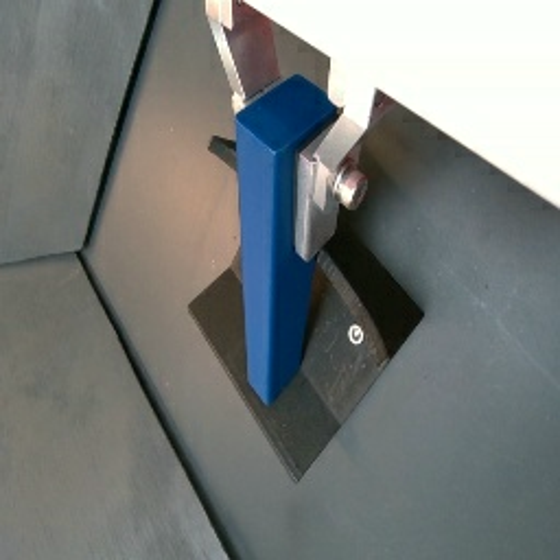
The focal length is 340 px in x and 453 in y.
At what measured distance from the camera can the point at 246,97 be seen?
13.1 centimetres

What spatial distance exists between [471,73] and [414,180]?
14.0 cm

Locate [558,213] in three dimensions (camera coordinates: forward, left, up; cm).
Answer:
(16.1, -13.6, 2.4)

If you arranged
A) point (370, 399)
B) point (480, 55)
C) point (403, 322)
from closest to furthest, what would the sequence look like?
point (480, 55), point (403, 322), point (370, 399)

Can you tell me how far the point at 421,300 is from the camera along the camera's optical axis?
19.9 centimetres

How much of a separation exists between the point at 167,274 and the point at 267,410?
0.488ft

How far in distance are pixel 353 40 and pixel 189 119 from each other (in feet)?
0.77

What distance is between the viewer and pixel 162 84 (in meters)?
0.30

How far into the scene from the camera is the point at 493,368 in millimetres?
181

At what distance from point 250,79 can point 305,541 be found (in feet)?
0.81

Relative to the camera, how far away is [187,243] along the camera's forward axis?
0.30m

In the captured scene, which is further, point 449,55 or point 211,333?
point 211,333

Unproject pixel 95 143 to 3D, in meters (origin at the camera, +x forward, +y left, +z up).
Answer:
(0.335, 0.176, 0.101)

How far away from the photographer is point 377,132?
0.665 feet

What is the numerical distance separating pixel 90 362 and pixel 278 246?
295mm

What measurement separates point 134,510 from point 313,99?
306 mm

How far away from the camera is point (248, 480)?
284mm

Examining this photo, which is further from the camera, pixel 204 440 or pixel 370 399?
pixel 204 440

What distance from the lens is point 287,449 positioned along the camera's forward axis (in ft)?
0.71

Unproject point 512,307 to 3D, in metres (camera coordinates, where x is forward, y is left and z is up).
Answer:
(0.174, -0.123, -0.011)

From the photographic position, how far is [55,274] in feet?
1.27

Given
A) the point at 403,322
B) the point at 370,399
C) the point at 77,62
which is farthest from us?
the point at 77,62

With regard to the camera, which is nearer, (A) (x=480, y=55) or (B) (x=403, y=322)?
(A) (x=480, y=55)
